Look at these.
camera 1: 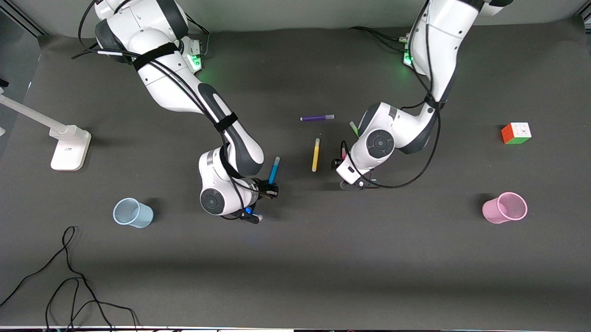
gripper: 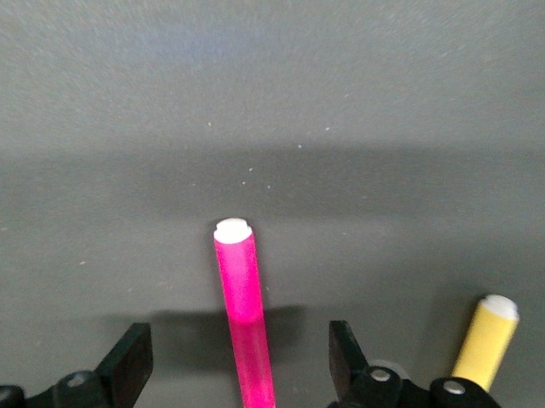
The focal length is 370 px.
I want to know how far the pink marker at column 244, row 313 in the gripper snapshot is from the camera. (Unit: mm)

The depth is 154 mm.

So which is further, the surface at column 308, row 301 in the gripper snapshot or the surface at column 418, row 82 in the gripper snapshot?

The surface at column 308, row 301 in the gripper snapshot lies farther out.

